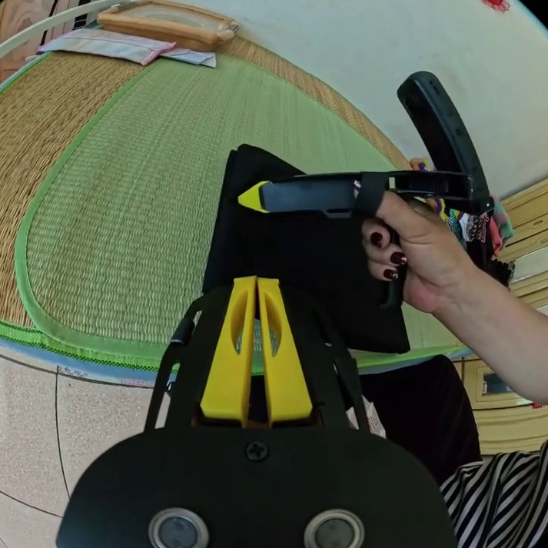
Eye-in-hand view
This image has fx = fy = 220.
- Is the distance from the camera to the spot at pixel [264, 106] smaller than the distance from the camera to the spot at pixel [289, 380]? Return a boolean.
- False
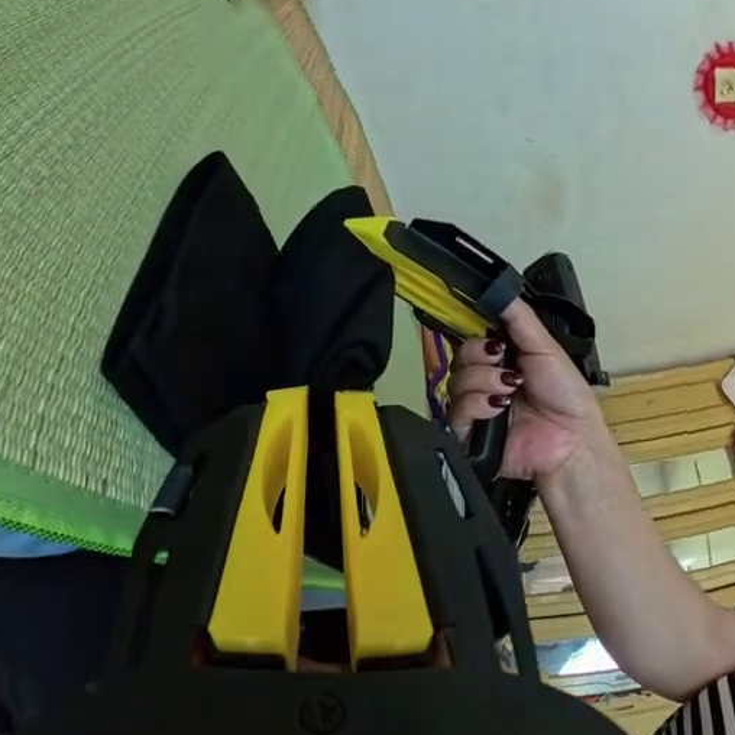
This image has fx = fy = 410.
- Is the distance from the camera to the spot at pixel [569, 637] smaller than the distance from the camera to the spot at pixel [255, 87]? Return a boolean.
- False
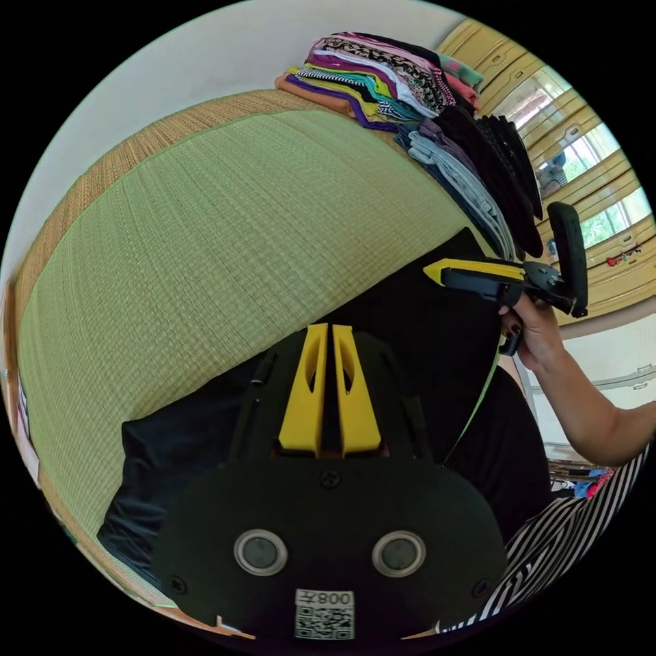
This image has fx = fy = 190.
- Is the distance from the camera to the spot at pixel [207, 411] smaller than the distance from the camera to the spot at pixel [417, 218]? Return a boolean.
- True
